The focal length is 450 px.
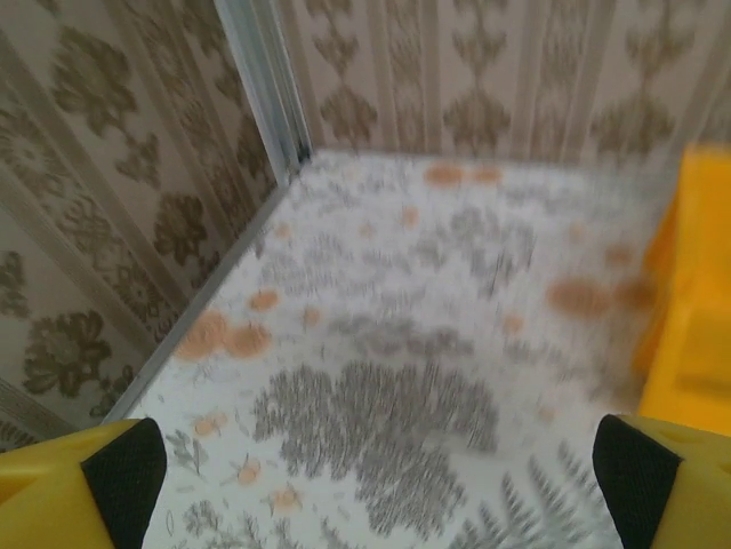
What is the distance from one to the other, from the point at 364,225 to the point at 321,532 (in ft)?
0.810

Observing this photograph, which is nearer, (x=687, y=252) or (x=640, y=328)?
(x=687, y=252)

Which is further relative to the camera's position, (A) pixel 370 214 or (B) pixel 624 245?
(A) pixel 370 214

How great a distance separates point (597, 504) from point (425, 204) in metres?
0.269

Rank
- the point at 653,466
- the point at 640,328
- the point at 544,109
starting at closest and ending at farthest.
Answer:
the point at 653,466
the point at 640,328
the point at 544,109

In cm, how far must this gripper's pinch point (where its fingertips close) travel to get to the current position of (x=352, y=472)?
18.4

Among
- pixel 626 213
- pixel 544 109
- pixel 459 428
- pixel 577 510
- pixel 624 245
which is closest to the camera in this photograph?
pixel 577 510

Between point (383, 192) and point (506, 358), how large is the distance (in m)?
0.208

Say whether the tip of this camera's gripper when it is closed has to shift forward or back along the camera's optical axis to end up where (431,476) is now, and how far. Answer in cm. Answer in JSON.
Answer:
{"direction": "forward", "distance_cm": 15.7}

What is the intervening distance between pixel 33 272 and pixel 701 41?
51.4 centimetres

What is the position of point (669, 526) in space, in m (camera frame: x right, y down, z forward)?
(0.049, 0.041, 0.072)

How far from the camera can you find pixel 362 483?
25.4 centimetres

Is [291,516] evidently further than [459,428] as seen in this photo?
No

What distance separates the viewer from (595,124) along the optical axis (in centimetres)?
41.1

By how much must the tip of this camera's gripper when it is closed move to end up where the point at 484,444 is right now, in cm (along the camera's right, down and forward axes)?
(6.6, 6.4, 16.5)

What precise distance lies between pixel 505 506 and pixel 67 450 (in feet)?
0.730

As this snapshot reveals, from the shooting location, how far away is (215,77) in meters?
0.424

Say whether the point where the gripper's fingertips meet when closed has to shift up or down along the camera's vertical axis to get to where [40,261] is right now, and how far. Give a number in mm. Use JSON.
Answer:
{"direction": "up", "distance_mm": 44}

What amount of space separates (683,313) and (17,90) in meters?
0.390

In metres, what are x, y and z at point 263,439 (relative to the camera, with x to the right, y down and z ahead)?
(-0.067, 0.104, 0.280)

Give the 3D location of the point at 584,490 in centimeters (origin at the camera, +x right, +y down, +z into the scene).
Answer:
(11.5, 11.5, 23.5)

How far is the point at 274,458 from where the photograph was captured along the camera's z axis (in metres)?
0.271

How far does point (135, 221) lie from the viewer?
1.192ft

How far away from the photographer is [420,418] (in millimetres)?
275

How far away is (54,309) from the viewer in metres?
0.308

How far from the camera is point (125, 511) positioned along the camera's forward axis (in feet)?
0.268

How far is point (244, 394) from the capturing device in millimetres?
303
